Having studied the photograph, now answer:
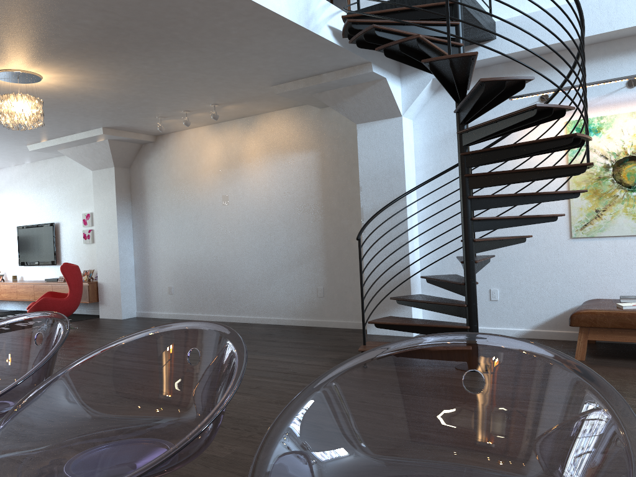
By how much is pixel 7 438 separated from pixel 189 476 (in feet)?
6.40

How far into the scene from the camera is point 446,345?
3.16ft

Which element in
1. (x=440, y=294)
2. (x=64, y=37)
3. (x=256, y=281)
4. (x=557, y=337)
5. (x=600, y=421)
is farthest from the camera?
(x=256, y=281)

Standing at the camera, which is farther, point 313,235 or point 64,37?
point 313,235

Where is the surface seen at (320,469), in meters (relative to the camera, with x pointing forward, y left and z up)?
(0.88, 0.00, -0.37)

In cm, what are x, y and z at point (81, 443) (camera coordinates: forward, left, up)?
(115, 49, -43)

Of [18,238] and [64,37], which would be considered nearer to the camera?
[64,37]

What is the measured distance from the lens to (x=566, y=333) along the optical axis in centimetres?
572

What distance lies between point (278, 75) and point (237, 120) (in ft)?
7.16

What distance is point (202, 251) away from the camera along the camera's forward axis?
8538 mm

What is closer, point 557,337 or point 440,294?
point 557,337

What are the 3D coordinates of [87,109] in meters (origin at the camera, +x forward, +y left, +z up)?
(7.05, 2.95, 1.66)

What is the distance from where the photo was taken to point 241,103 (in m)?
7.16

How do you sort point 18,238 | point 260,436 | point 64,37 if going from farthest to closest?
point 18,238, point 64,37, point 260,436

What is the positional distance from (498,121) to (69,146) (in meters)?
7.34

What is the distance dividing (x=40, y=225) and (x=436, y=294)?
8.13m

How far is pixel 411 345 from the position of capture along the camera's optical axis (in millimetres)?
983

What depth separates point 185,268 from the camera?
8753 millimetres

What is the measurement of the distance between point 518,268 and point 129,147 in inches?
251

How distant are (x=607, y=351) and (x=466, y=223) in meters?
1.90

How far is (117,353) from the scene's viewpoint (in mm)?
1291

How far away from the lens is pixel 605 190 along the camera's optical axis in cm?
548

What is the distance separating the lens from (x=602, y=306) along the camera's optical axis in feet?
16.3
